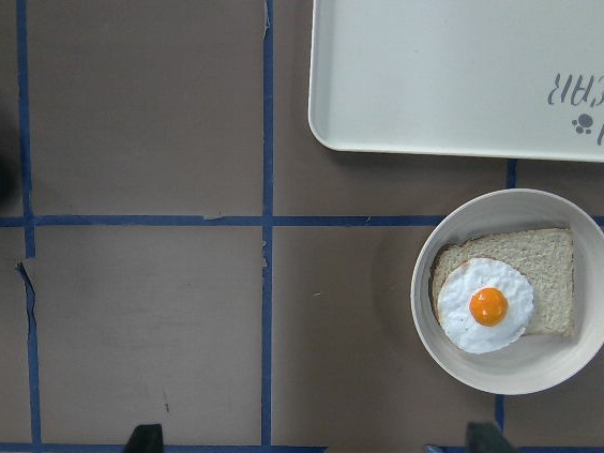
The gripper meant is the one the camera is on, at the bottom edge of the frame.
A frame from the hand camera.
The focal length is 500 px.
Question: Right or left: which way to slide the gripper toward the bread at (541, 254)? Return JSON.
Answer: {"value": "right"}

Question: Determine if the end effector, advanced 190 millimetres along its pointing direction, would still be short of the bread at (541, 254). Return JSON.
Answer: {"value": true}

